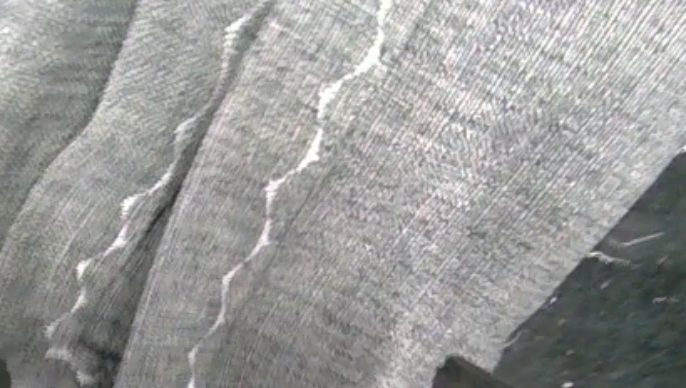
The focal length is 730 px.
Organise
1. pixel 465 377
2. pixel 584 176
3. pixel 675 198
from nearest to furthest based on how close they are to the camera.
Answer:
pixel 465 377, pixel 584 176, pixel 675 198

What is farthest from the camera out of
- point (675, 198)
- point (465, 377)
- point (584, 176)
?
point (675, 198)

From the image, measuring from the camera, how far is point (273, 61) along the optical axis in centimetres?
14.9

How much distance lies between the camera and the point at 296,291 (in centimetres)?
16.3

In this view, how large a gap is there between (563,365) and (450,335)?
0.184ft

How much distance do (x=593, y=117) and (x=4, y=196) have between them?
11.9 centimetres

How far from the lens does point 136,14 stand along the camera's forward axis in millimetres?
143

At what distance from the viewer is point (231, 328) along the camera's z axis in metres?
0.163

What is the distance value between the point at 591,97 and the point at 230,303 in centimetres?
8.5

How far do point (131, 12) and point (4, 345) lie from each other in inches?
3.11

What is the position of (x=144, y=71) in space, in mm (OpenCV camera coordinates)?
(-40, -25, 146)

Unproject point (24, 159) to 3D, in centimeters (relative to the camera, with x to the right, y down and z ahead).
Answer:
(-6.5, -0.7, 14.3)

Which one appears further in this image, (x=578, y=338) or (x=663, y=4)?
(x=578, y=338)

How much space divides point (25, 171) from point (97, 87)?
0.023 m

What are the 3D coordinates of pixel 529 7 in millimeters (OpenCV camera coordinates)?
(34, -34, 145)

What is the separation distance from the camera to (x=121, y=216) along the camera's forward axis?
15.5 centimetres

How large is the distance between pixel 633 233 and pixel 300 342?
0.298 feet

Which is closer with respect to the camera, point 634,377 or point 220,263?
point 220,263

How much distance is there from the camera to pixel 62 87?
141 mm

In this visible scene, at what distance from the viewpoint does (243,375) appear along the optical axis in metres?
0.166

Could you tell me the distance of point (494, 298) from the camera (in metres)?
0.163

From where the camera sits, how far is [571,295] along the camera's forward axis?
198 mm
